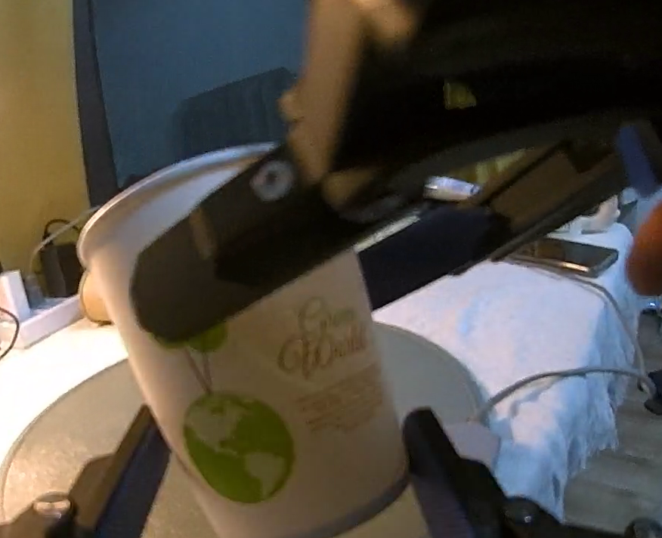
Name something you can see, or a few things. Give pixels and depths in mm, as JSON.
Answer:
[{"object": "white paper cup", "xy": [287, 416], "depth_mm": 84}]

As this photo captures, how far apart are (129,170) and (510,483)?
0.755m

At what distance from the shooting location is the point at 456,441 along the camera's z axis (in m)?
0.209

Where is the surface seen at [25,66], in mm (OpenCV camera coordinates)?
(-381, -271, 459)

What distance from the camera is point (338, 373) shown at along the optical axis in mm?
88

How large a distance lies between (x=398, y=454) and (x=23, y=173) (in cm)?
59.2

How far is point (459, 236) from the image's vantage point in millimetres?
128

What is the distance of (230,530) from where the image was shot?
0.087 meters

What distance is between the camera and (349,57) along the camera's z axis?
3.8 cm

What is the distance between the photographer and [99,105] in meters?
0.624

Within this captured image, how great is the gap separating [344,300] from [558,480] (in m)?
0.205

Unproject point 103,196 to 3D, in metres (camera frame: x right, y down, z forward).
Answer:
(-0.344, -0.117, 0.641)

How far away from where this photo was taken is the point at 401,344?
341 millimetres

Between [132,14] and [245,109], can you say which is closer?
[132,14]

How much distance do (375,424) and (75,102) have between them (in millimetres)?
620

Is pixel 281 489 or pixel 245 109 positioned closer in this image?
pixel 281 489

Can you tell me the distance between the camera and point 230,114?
3.050 feet

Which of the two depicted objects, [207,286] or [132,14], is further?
[132,14]
